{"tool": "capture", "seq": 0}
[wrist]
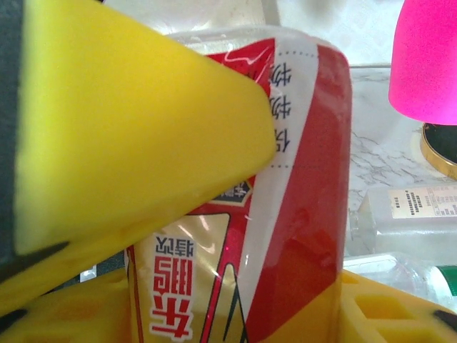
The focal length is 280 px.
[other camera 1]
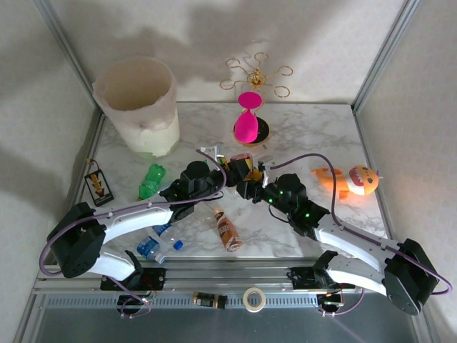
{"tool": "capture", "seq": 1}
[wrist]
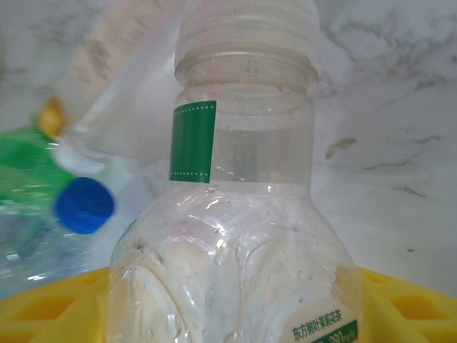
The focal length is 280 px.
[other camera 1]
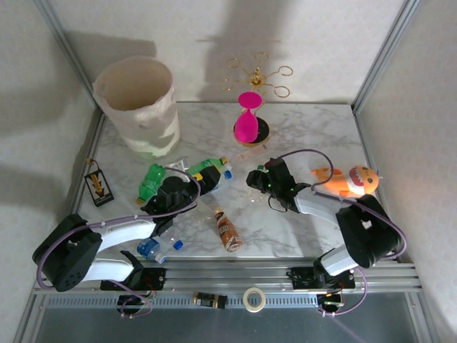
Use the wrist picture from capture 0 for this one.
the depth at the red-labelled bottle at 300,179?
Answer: 0.052m
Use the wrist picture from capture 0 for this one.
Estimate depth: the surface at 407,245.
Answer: 0.237m
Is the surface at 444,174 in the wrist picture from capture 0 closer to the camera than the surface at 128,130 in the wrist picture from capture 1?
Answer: no
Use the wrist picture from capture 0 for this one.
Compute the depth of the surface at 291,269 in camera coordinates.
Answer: 0.054m
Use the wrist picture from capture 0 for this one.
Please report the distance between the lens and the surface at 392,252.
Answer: 0.234m
